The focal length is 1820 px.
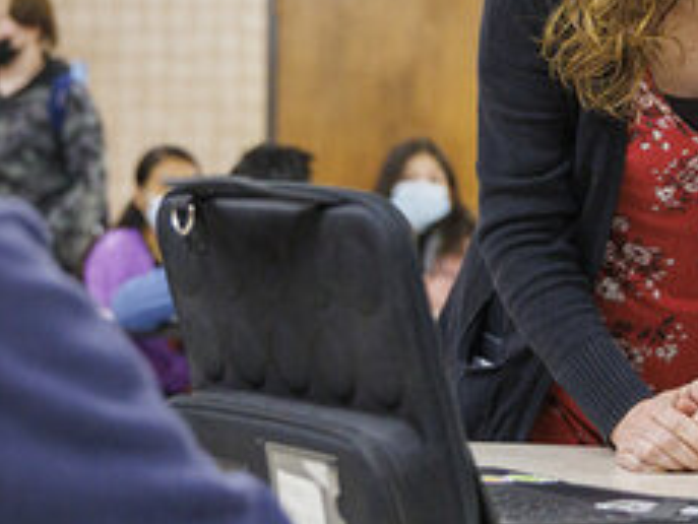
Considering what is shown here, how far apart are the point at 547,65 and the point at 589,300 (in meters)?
0.26

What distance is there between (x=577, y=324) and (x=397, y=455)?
756 mm

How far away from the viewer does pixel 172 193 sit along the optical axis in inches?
54.9

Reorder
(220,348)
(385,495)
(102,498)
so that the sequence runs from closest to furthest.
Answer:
(102,498) < (385,495) < (220,348)

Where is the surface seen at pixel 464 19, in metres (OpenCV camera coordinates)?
(0.59, -1.23, 9.21)

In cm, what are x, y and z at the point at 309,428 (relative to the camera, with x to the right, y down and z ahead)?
(-3, 11, 123)

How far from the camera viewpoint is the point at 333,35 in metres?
9.30

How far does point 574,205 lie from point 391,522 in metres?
0.88

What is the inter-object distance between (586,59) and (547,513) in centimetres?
76

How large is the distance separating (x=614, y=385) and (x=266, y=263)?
0.65 meters

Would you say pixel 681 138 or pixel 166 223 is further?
pixel 681 138

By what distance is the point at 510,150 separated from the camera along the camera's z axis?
6.54 ft

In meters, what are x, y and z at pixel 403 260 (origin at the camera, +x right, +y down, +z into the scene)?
(0.04, 0.00, 1.17)

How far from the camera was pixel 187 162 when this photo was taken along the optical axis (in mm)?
6428

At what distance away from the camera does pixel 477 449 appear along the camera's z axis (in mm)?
1873

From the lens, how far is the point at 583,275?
2002mm

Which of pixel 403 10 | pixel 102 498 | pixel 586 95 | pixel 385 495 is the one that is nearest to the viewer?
pixel 102 498

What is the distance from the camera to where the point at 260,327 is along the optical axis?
1338 mm

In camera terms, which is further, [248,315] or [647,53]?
[647,53]

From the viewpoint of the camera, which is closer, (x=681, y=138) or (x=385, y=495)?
(x=385, y=495)

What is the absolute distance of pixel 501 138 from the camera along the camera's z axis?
2010mm

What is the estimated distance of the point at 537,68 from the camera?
1.98 metres

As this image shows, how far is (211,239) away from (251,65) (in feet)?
26.6
